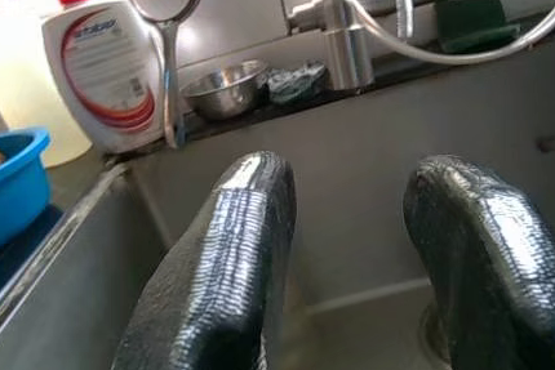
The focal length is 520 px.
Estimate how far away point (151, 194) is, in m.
0.50
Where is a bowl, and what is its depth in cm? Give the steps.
Pixel: (229, 92)
Opposite edges: (192, 106), (265, 77)
Span in pixels = sqrt((265 - 192)^2 + (106 - 77)^2) = 79 px
Actual span ≈ 7.3 cm
Distance from the camera = focal length * actual span / span in pixels = 520 * 7.3 / 79 = 48.1 cm
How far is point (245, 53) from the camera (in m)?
0.51
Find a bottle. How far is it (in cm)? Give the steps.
Pixel: (100, 44)
Opposite edges: (46, 49), (156, 38)
Span in pixels = sqrt((156 - 46)^2 + (49 - 38)^2) = 111 px
Actual span ≈ 9.4 cm
Distance from the camera = focal length * actual span / span in pixels = 520 * 9.4 / 111 = 44.0 cm
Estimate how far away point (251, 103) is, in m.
0.48
